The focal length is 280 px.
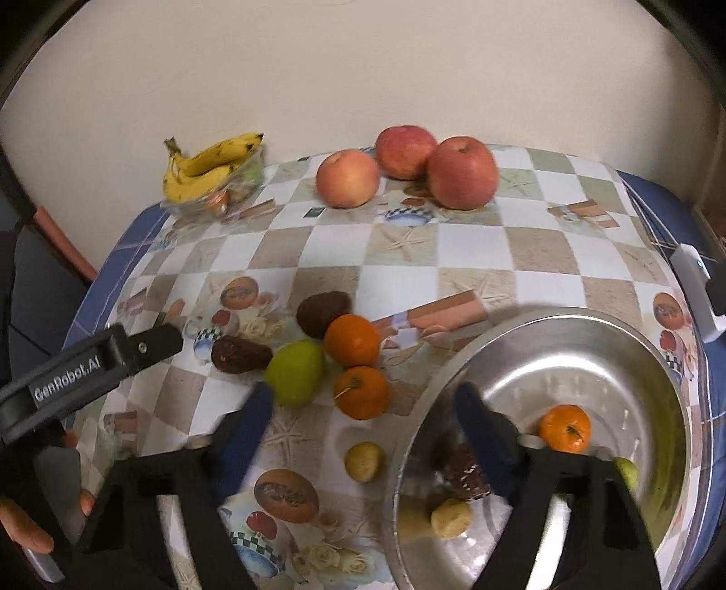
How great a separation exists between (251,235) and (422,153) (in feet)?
0.763

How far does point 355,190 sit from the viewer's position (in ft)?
0.919

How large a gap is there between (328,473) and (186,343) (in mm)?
209

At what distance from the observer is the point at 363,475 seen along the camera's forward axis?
15.0 centimetres

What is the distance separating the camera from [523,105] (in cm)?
26.1

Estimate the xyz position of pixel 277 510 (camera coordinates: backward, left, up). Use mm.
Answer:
(-159, 62, -145)

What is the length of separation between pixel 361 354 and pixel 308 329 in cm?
5.1

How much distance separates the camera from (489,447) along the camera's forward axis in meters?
0.076

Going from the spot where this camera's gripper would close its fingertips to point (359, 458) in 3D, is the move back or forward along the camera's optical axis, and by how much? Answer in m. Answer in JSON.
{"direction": "forward", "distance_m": 0.025}

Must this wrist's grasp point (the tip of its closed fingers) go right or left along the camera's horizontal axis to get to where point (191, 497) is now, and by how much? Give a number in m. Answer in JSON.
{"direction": "left", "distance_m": 0.044}

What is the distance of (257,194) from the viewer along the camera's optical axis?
0.393 m

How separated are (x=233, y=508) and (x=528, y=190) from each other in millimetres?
444

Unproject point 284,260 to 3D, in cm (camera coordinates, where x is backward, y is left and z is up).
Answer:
(-28.1, 8.1, 5.4)

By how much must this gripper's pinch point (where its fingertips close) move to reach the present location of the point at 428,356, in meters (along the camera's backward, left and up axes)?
(-0.070, -0.048, 0.003)

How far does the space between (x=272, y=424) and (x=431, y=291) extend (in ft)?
0.541

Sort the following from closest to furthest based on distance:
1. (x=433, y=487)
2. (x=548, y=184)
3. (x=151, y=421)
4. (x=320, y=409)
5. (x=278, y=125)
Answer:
(x=433, y=487) → (x=320, y=409) → (x=151, y=421) → (x=548, y=184) → (x=278, y=125)

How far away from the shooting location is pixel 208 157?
0.334m

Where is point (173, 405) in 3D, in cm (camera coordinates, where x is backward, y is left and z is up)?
(-22.5, 19.2, -9.5)

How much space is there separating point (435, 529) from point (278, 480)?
116 mm

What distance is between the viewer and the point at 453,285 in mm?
217

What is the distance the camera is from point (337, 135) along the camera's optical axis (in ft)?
1.244

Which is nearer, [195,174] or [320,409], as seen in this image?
[320,409]

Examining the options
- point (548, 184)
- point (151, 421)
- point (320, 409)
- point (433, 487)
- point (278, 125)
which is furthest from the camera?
point (278, 125)

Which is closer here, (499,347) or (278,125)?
(499,347)

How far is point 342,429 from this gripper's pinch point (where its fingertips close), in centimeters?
7.5

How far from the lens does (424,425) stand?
14.8 cm
